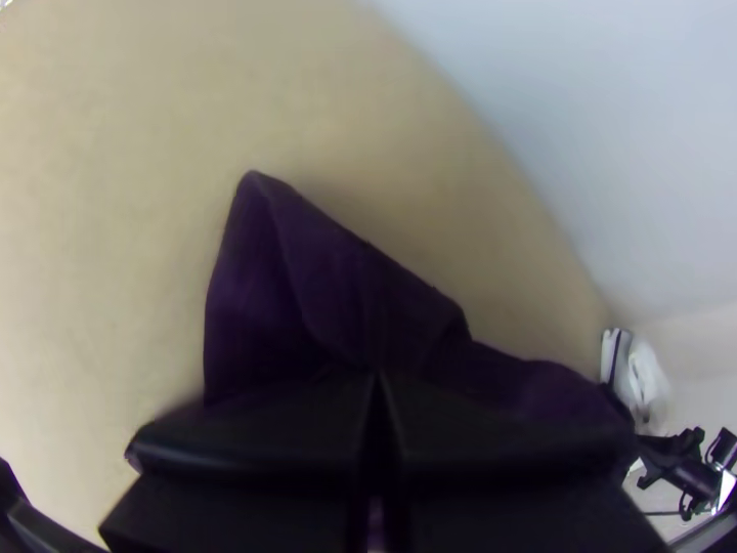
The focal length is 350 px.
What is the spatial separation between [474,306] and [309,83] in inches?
8.45

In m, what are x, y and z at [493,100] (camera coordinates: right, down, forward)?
(0.211, -0.299, 0.520)

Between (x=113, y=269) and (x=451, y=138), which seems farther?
(x=451, y=138)

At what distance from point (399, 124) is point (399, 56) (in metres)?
0.09

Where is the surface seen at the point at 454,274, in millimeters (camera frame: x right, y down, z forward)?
(68, -1, 274)

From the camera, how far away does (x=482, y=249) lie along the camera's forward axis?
1.022 ft

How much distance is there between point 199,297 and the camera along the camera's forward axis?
0.475ft

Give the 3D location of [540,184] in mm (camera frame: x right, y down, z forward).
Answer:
(353, -190, 648)

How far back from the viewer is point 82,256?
0.11 meters

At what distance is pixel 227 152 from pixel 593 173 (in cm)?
66.7

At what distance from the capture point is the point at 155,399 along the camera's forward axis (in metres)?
0.12

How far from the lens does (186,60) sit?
156 millimetres

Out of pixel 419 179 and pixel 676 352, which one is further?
pixel 676 352

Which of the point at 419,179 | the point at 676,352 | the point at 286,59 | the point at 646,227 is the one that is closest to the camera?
the point at 286,59

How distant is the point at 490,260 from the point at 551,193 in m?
0.46

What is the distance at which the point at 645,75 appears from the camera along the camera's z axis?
0.36 meters

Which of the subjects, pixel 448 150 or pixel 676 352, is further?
pixel 676 352

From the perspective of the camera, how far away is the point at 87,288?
0.11 m

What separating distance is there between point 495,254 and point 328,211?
7.66 inches

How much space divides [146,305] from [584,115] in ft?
2.12

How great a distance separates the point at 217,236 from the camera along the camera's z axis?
15.6cm

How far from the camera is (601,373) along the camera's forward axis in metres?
0.55

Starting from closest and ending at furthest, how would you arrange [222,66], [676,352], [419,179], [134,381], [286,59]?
[134,381], [222,66], [286,59], [419,179], [676,352]
